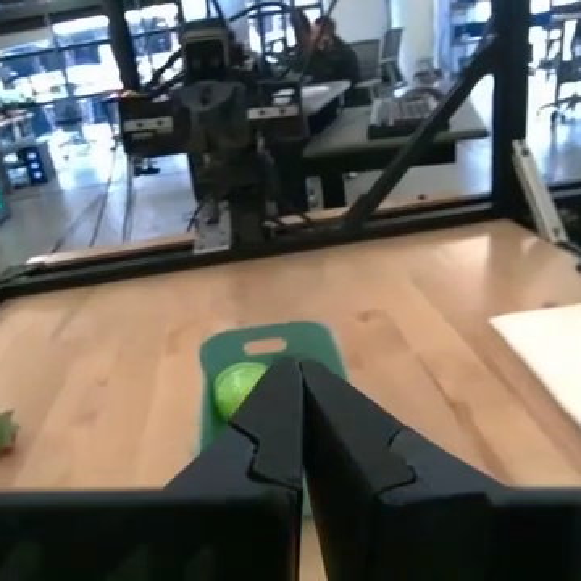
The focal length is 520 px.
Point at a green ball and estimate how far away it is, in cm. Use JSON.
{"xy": [236, 381], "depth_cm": 38.2}
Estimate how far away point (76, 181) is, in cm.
494.7
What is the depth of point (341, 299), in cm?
58.1
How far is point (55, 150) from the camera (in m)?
4.710
